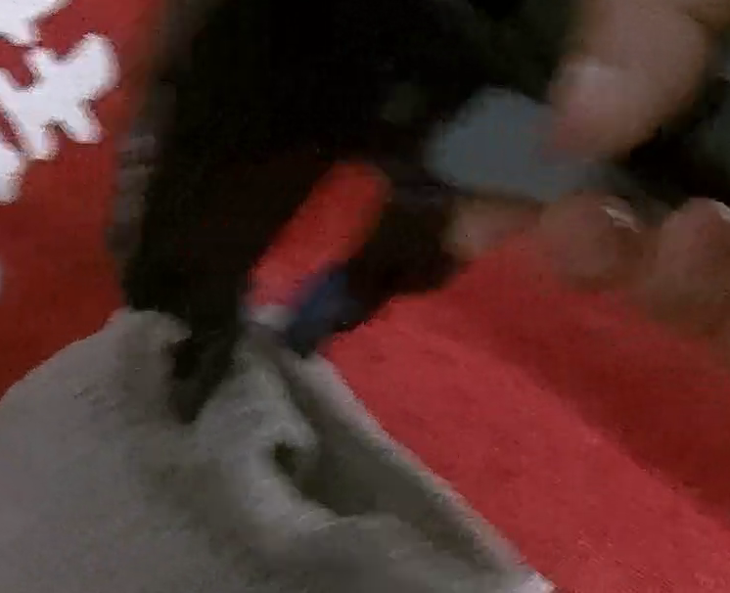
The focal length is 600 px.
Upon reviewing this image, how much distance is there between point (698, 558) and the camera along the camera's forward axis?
0.170 meters

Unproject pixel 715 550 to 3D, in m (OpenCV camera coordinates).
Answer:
(0.125, 0.081, 0.172)

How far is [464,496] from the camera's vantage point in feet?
0.650

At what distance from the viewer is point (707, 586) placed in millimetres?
160

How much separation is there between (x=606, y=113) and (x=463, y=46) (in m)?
0.029

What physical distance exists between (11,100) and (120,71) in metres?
0.059

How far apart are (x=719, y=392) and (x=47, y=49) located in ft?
1.153

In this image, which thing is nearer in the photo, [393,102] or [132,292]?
[393,102]

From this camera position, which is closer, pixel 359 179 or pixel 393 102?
pixel 393 102

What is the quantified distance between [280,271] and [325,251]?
27 mm

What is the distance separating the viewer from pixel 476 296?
0.944ft

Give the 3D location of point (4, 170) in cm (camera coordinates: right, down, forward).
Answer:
(-17.5, -7.3, 25.9)

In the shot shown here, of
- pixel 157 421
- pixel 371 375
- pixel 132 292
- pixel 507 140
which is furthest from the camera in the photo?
pixel 371 375

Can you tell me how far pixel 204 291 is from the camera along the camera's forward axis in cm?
15.9

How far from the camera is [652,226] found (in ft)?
0.263

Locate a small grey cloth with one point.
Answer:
[189, 572]

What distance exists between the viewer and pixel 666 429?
215 millimetres

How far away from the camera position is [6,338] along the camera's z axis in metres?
0.282
